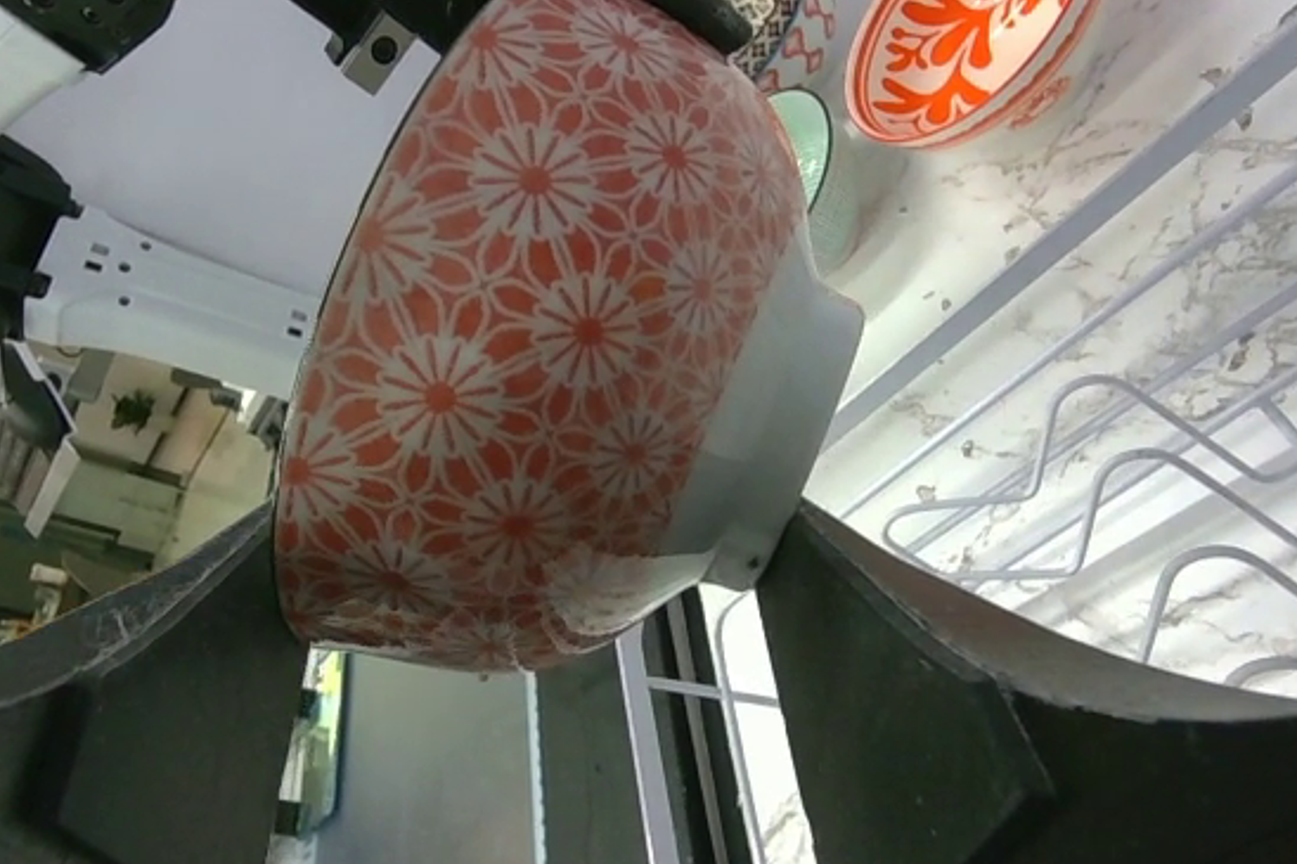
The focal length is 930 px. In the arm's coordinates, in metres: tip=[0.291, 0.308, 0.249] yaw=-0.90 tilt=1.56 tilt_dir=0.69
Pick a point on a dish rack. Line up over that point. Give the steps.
Dish rack: pixel (1130, 510)
Spot straight below the gripper: (1232, 755)
Gap right in the picture ≈ 0.002 m
Gap up in the picture ≈ 0.079 m
Picture right, in the arm's axes = (cos(yaw), sin(yaw)) = (cos(-0.90), sin(-0.90)) = (0.622, -0.783)
Picture up, in the arm's axes = (-sin(yaw), cos(yaw)) = (0.783, 0.622)
Move = gap right · picture right + gap up · picture up = 0.002 · (0.622, -0.783) + 0.079 · (0.783, 0.622) = (0.063, 0.048) m
Target = tip + move = (0.291, 0.308) + (0.063, 0.048) = (0.354, 0.356) m
Distance to move = √(0.063² + 0.048²) = 0.079 m
Lined up already (within 0.02 m)? 0.079 ≥ 0.02, so no
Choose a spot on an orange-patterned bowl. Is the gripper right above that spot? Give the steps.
Orange-patterned bowl: pixel (971, 41)
Spot straight below the gripper: (1232, 755)
Gap right in the picture ≈ 0.032 m, ignoring height (the point only appears left of the landing spot because of the viewpoint)
Gap up in the picture ≈ 0.301 m
Picture right, in the arm's axes = (cos(yaw), sin(yaw)) = (cos(-0.90), sin(-0.90)) = (0.622, -0.783)
Picture up, in the arm's axes = (-sin(yaw), cos(yaw)) = (0.783, 0.622)
Move = gap right · picture right + gap up · picture up = 0.032 · (0.622, -0.783) + 0.301 · (0.783, 0.622) = (0.256, 0.162) m
Target = tip + move = (0.291, 0.308) + (0.256, 0.162) = (0.547, 0.470) m
Distance to move = √(0.256² + 0.162²) = 0.303 m
Lined up (within 0.02 m)? 0.303 ≥ 0.02, so no
